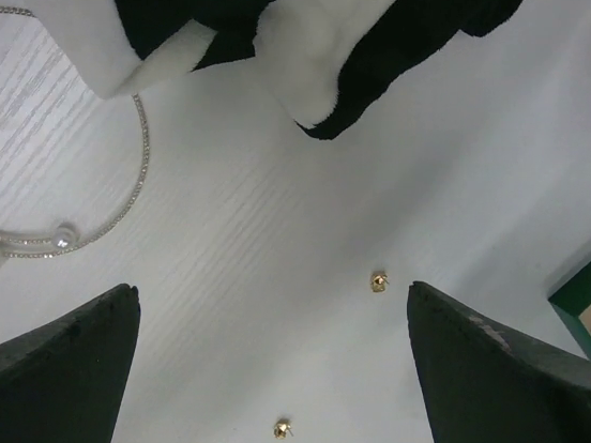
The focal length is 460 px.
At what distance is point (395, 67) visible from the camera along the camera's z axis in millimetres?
225

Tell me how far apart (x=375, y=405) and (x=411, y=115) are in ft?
0.661

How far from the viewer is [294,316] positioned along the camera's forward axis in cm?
28.3

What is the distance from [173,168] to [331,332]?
0.143 metres

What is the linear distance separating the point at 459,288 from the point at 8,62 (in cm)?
28.5

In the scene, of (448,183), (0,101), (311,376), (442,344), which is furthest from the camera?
(311,376)

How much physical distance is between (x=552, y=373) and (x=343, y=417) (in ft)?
0.892

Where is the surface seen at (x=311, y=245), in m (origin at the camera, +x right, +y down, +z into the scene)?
(0.009, 0.014, 0.269)

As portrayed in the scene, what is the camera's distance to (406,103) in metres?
0.255

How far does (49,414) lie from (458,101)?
0.248 m

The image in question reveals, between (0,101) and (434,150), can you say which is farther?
(434,150)

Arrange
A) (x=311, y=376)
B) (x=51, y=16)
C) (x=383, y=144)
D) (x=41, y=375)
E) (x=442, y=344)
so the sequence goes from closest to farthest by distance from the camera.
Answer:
1. (x=41, y=375)
2. (x=442, y=344)
3. (x=51, y=16)
4. (x=383, y=144)
5. (x=311, y=376)

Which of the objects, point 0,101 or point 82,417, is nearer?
point 82,417

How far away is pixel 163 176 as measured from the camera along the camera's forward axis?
0.760 feet

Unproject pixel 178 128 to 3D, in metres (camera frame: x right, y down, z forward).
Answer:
(-0.058, -0.045, 0.226)

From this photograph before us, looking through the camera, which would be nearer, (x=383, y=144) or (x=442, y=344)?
(x=442, y=344)

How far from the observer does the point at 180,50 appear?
7.98 inches

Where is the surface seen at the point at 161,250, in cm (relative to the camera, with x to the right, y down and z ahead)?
(-7.2, 1.6, 24.5)

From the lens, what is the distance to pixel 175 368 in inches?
10.71

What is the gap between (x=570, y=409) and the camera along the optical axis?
66mm

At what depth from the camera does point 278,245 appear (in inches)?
10.36

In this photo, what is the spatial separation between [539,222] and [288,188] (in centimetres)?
17.5

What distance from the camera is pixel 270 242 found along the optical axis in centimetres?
26.1
